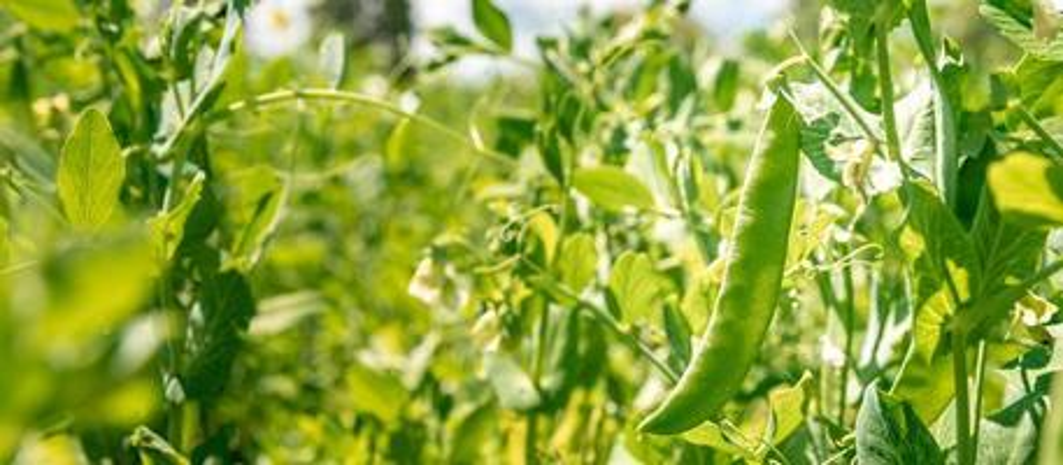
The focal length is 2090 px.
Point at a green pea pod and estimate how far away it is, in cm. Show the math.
Position in the image: (743, 280)
Opposite edges: (689, 428), (792, 105)
Size in pixels = sqrt((792 - 689)^2 + (428 - 105)^2) = 339 px
Physical size ≈ 8.1 cm
Distance from the camera = focal length * physical size / size in pixels = 2090 * 8.1 / 339 = 49.9 cm
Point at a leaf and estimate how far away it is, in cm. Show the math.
Position in the image: (936, 263)
Opposite edges: (924, 182), (929, 359)
Size in pixels = sqrt((929 - 924)^2 + (359 - 182)^2) = 177 px
Physical size ≈ 4.0 cm
Distance from the camera = focal length * physical size / size in pixels = 2090 * 4.0 / 177 = 47.2 cm
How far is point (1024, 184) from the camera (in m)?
0.408
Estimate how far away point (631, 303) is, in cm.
63.5
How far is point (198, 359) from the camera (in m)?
0.645
